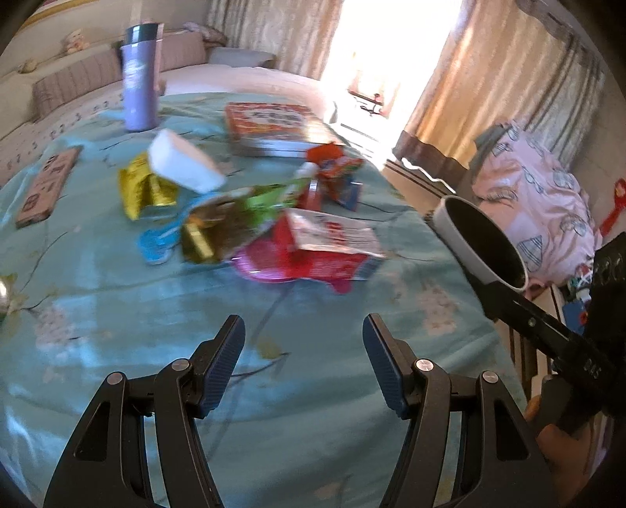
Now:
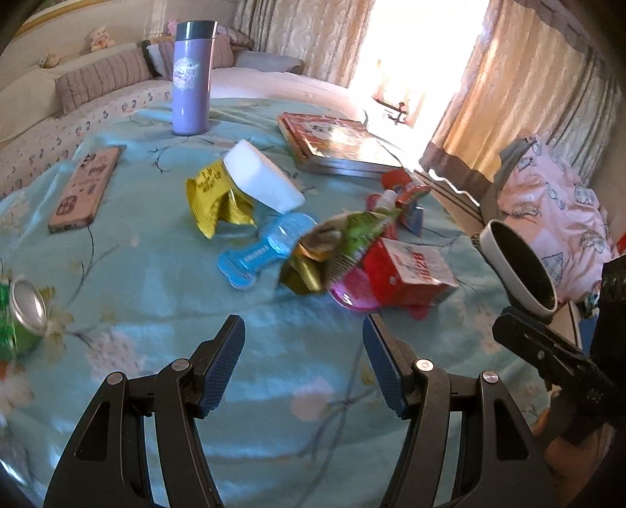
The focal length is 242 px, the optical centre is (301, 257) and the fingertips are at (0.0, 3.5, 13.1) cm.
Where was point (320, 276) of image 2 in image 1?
[212, 245]
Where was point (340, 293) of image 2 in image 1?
[244, 264]
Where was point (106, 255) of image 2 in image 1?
[55, 242]
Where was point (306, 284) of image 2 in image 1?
[198, 253]
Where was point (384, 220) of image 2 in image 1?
[288, 188]
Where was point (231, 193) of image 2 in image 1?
[154, 178]
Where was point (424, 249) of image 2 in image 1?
[346, 220]
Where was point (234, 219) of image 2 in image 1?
[156, 202]
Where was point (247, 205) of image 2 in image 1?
[170, 188]
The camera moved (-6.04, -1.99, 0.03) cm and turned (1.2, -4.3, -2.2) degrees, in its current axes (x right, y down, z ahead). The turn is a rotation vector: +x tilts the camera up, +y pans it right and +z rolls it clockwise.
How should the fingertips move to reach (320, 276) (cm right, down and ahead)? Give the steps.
Match in image 1: (212, 245)
Lens distortion: small
Without the rotation = (212, 245) rotated by (-1.2, 4.3, 2.2) degrees = (233, 247)
Shift in x = 233 - 320 = -87 px
Pixels from centre = 233 - 301 = -68 px
Depth = (focal length × move right - pixels from centre × move ahead) / shift = (242 × (-6.04) - (-68) × 0.03) / (-87) = (-1461.68 - (-2.04)) / (-87) = -1459.64 / (-87) = 16.8 cm
Right of the camera = (x - centre x) × depth / focal length = (320 - 301) × 16.8 / 242 = 1.3 cm
Down from the camera = (y - centre y) × depth / focal length = (276 - 257) × 16.8 / 242 = 1.3 cm
From the fingertips = (right, down, depth) - fingertips = (1.3, 1.3, 16.8) - (0.0, 3.5, 13.1) = (1.3, -2.2, 3.7) cm
Between the fingers? no
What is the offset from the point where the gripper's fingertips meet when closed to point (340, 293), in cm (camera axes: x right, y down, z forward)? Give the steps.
Match in image 1: (244, 264)
Lens distortion: small
Without the rotation = (244, 264) rotated by (-1.2, 4.3, 2.2) degrees = (263, 267)
Shift in x = 263 - 340 = -77 px
Pixels from centre = 263 - 301 = -38 px
Depth = (focal length × move right - pixels from centre × move ahead) / shift = (242 × (-6.04) - (-38) × 0.03) / (-77) = (-1461.68 - (-1.14)) / (-77) = -1460.54 / (-77) = 19.0 cm
Right of the camera = (x - centre x) × depth / focal length = (340 - 301) × 19.0 / 242 = 3.1 cm
Down from the camera = (y - centre y) × depth / focal length = (293 - 257) × 19.0 / 242 = 2.8 cm
From the fingertips = (right, down, depth) - fingertips = (3.1, 2.8, 19.0) - (0.0, 3.5, 13.1) = (3.1, -0.7, 5.9) cm
Between the fingers? no
